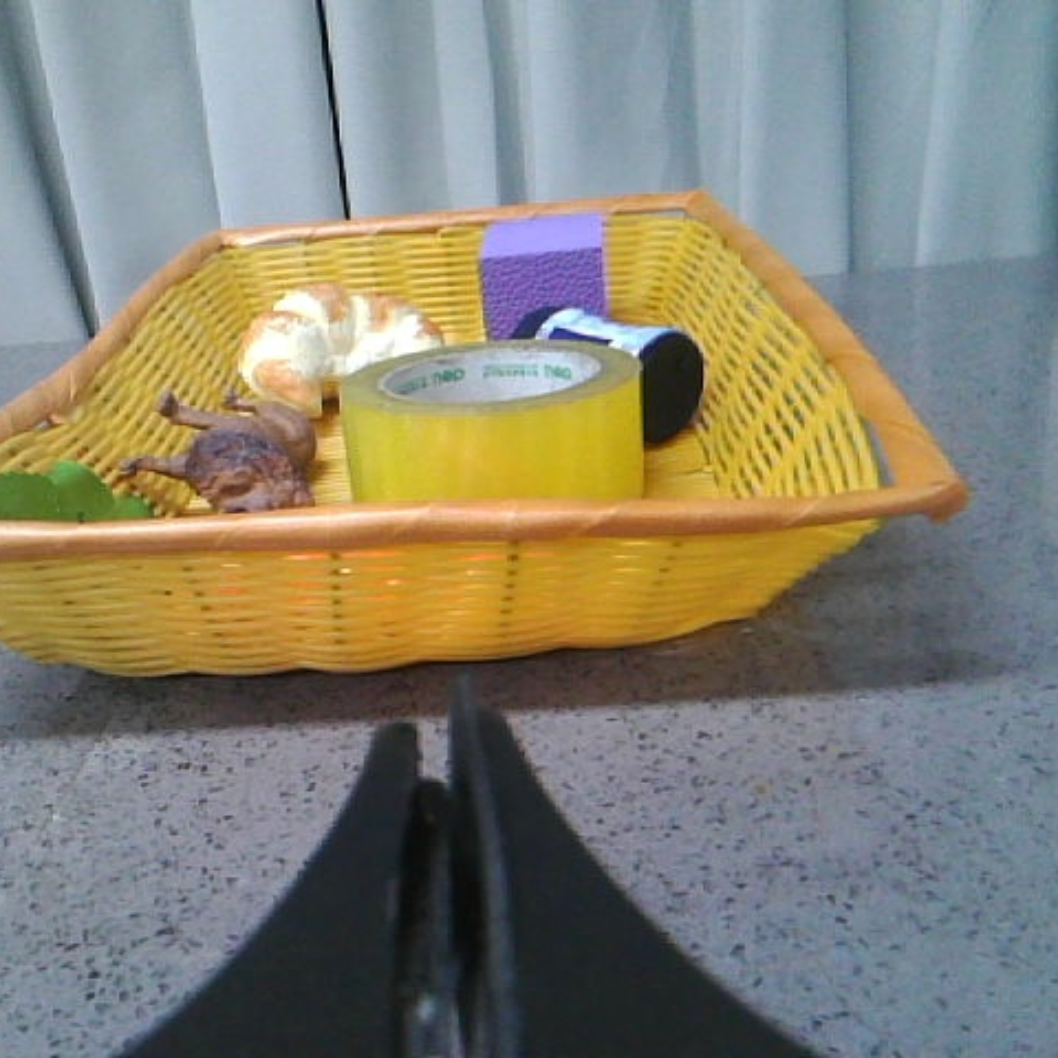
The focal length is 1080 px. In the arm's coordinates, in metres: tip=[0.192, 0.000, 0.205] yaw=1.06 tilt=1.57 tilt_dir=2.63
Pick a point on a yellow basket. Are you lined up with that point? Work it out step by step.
Yellow basket: pixel (389, 583)
Going straight down, the gripper lands: below the picture
Offset right in the picture ≈ -0.019 m
Offset up in the picture ≈ 0.154 m
Picture right, in the arm's axes = (cos(yaw), sin(yaw)) = (cos(1.06), sin(1.06)) = (0.489, 0.872)
Picture up, in the arm's axes = (-sin(yaw), cos(yaw)) = (-0.872, 0.489)
Move = offset right * picture right + offset up * picture up = -0.019 * (0.489, 0.872) + 0.154 * (-0.872, 0.489) = (-0.144, 0.059) m
New position = tip + move = (0.192, 0.000) + (-0.144, 0.059) = (0.048, 0.059) m
Length of the move = sqrt((-0.144)^2 + 0.059^2) = 0.156 m
Lined up (within 0.02 m)? 0.156 >= 0.02, so no
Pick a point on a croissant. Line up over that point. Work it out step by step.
Croissant: pixel (331, 336)
Going straight down, the gripper lands: below the picture
Offset right in the picture ≈ -0.054 m
Offset up in the picture ≈ 0.414 m
Picture right, in the arm's axes = (cos(yaw), sin(yaw)) = (cos(1.06), sin(1.06)) = (0.489, 0.872)
Picture up, in the arm's axes = (-sin(yaw), cos(yaw)) = (-0.872, 0.489)
Move = offset right * picture right + offset up * picture up = -0.054 * (0.489, 0.872) + 0.414 * (-0.872, 0.489) = (-0.387, 0.155) m
New position = tip + move = (0.192, 0.000) + (-0.387, 0.155) = (-0.195, 0.155) m
Length of the move = sqrt((-0.387)^2 + 0.155^2) = 0.417 m
Lined up already (within 0.02 m)? 0.417 >= 0.02, so no
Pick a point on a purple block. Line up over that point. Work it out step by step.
Purple block: pixel (545, 270)
Going straight down, the gripper lands: below the picture
Offset right in the picture ≈ 0.050 m
Offset up in the picture ≈ 0.429 m
Picture right, in the arm's axes = (cos(yaw), sin(yaw)) = (cos(1.06), sin(1.06)) = (0.489, 0.872)
Picture up, in the arm's axes = (-sin(yaw), cos(yaw)) = (-0.872, 0.489)
Move = offset right * picture right + offset up * picture up = 0.050 * (0.489, 0.872) + 0.429 * (-0.872, 0.489) = (-0.350, 0.253) m
New position = tip + move = (0.192, 0.000) + (-0.350, 0.253) = (-0.158, 0.253) m
Length of the move = sqrt((-0.350)^2 + 0.253^2) = 0.432 m
Lined up already (within 0.02 m)? 0.432 >= 0.02, so no
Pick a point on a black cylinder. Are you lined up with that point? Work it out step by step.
Black cylinder: pixel (673, 386)
Going straight down, the gripper lands: below the picture
Offset right in the picture ≈ 0.090 m
Offset up in the picture ≈ 0.336 m
Picture right, in the arm's axes = (cos(yaw), sin(yaw)) = (cos(1.06), sin(1.06)) = (0.489, 0.872)
Picture up, in the arm's axes = (-sin(yaw), cos(yaw)) = (-0.872, 0.489)
Move = offset right * picture right + offset up * picture up = 0.090 * (0.489, 0.872) + 0.336 * (-0.872, 0.489) = (-0.249, 0.243) m
New position = tip + move = (0.192, 0.000) + (-0.249, 0.243) = (-0.057, 0.243) m
Length of the move = sqrt((-0.249)^2 + 0.243^2) = 0.348 m
Lined up (within 0.02 m)? 0.348 >= 0.02, so no
